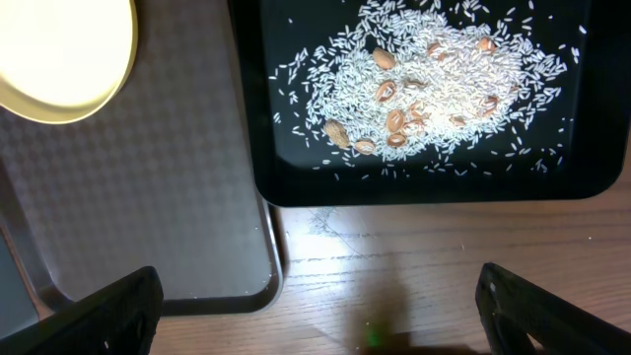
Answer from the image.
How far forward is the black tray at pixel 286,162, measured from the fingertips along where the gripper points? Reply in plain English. Ignoring sideways offset, the black tray at pixel 286,162 is ahead of the fingertips along the tool axis by 205 mm.
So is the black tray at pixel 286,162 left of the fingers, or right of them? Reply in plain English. Compared with the jaws, the black tray at pixel 286,162 is off to the left.
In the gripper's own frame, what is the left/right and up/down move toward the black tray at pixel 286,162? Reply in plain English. Aligning the claw with the black tray at pixel 286,162 in the gripper frame takes 26 mm to the left and 41 mm down.
